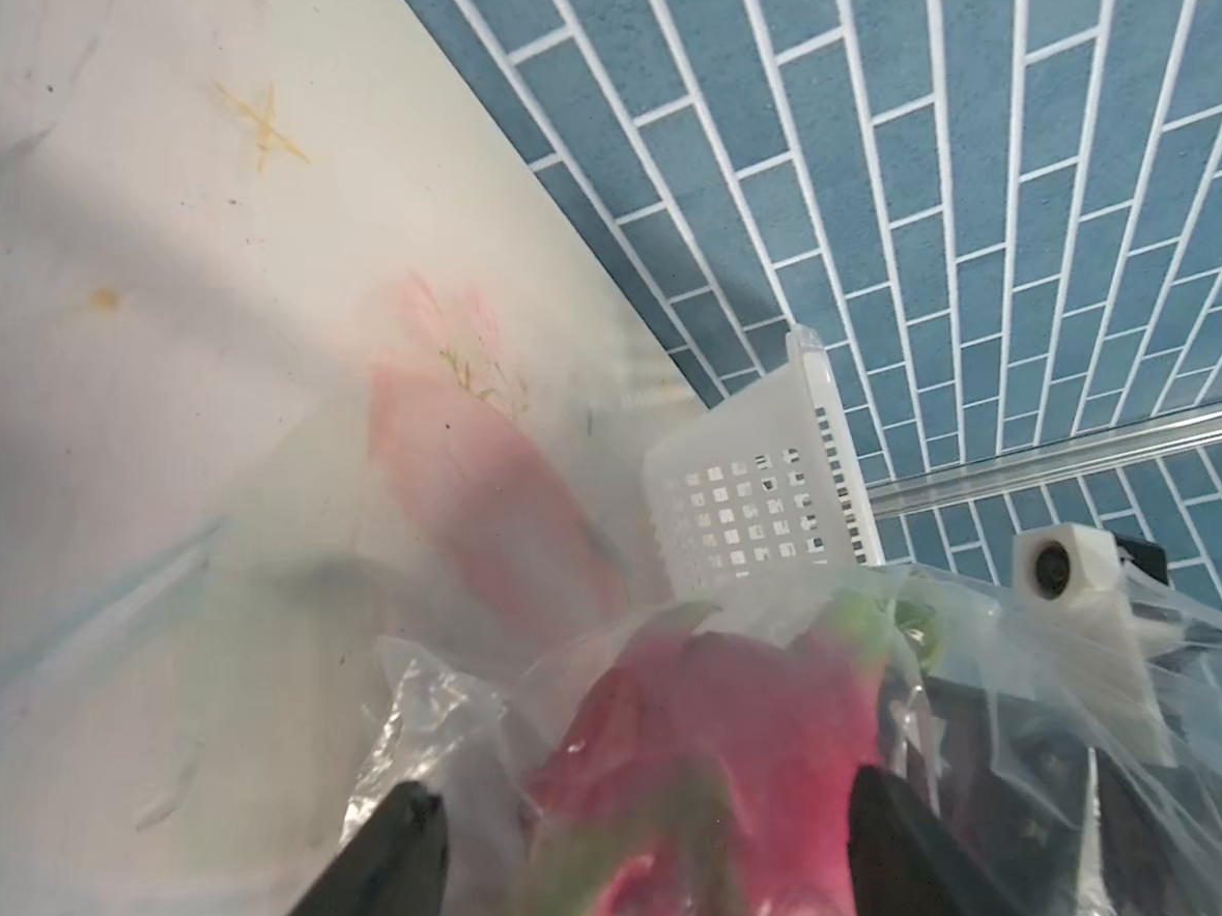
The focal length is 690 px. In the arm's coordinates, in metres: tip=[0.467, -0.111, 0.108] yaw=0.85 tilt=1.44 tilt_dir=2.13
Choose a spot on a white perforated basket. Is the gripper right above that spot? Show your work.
White perforated basket: at (756, 486)
Spot straight below the gripper: (158, 862)
Offset right in the image ≈ 0.182 m
Offset up in the image ≈ 0.181 m
Image right, in the arm's axes = (cos(yaw), sin(yaw)) = (cos(0.85), sin(0.85)) = (0.660, 0.751)
Image up, in the arm's axes = (-sin(yaw), cos(yaw)) = (-0.751, 0.660)
Move = offset right × image right + offset up × image up = 0.182 × (0.660, 0.751) + 0.181 × (-0.751, 0.660) = (-0.016, 0.256) m
Goal = tip + move = (0.467, -0.111) + (-0.016, 0.256) = (0.451, 0.145) m
Distance to move = √((-0.016)² + 0.256²) = 0.256 m
Lined up (within 0.02 m)? 0.256 ≥ 0.02, so no
